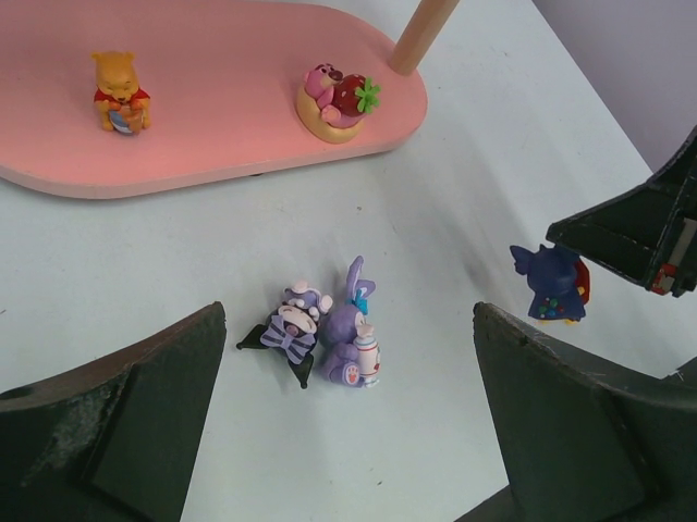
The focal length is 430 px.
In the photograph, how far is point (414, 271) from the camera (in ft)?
1.203

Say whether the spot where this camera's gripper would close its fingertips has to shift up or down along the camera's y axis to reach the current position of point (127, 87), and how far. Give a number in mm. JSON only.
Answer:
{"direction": "up", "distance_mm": 126}

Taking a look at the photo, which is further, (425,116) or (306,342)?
(425,116)

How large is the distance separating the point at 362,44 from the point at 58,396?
439 mm

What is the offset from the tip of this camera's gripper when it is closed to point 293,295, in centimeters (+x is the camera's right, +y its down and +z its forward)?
(-3.8, 0.3, 13.7)

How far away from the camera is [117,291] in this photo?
0.867ft

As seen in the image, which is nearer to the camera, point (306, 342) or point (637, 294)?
point (306, 342)

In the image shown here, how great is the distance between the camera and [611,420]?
0.230 ft

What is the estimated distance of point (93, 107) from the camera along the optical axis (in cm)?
28.0

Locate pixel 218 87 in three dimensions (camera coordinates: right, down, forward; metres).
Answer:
(-0.104, -0.138, 0.329)

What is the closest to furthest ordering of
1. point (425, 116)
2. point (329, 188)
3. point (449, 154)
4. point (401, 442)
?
point (401, 442) < point (329, 188) < point (425, 116) < point (449, 154)

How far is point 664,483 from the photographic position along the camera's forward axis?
0.062 m

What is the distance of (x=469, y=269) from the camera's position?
395 mm

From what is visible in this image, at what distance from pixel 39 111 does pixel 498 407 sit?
30.9cm

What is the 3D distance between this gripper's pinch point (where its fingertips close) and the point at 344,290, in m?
0.181

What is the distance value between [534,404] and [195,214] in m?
0.270

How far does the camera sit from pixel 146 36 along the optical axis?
1.058ft

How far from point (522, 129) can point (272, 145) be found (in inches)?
14.04

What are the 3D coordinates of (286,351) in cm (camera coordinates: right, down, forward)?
(-4.0, 5.4, 26.2)

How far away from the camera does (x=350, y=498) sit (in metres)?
0.267

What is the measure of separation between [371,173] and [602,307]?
286 mm

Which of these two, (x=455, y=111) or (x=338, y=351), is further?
(x=455, y=111)

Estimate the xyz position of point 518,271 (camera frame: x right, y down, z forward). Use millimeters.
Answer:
(134, 6, 342)

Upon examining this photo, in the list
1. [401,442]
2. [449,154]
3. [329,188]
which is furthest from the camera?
[449,154]

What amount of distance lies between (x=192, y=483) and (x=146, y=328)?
9.5 centimetres

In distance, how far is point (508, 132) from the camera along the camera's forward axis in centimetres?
52.2

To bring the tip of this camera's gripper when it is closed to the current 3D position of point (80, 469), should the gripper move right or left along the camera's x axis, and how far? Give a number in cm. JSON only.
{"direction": "left", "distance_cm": 4.4}
